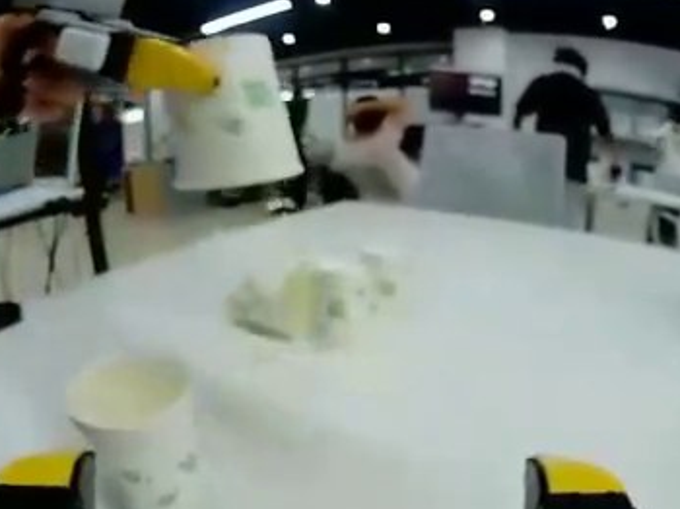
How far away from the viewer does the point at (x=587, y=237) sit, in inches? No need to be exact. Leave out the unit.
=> 36
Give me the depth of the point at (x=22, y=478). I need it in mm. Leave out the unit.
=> 69
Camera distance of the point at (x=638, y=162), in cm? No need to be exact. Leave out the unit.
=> 382
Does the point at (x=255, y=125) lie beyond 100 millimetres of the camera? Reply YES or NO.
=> YES.
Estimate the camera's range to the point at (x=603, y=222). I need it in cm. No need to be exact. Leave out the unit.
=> 241
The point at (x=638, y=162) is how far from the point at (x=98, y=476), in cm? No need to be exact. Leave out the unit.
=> 530
